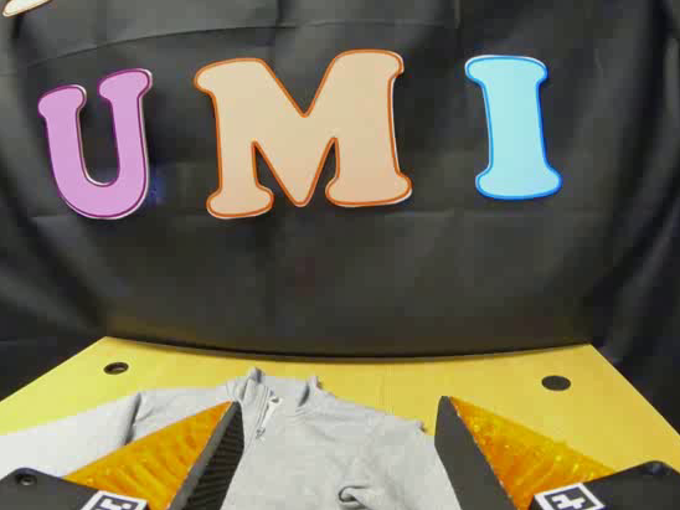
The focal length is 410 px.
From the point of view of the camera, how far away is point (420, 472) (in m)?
0.44

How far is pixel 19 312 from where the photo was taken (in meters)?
0.70

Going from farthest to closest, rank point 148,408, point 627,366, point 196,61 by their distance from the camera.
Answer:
point 627,366 > point 196,61 > point 148,408

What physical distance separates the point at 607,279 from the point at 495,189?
0.35 metres

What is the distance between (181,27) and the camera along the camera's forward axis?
0.63 metres

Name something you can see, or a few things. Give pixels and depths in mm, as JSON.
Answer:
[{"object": "tabletop", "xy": [410, 382], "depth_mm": 666}]

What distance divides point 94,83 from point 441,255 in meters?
0.82

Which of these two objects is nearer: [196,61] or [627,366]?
[196,61]

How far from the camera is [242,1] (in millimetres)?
629

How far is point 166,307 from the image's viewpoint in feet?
2.54

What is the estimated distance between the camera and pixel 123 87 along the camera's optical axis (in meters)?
0.64

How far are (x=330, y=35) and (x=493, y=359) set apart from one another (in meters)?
0.79

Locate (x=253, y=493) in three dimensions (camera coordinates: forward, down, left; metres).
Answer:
(0.382, 0.319, 0.099)

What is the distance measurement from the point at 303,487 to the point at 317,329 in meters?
0.40

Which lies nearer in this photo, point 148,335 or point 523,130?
point 523,130

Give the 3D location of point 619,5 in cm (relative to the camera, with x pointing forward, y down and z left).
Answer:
(61.0, -69.4, -70.8)

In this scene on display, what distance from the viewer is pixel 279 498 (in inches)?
14.82

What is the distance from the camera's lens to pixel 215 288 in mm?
761
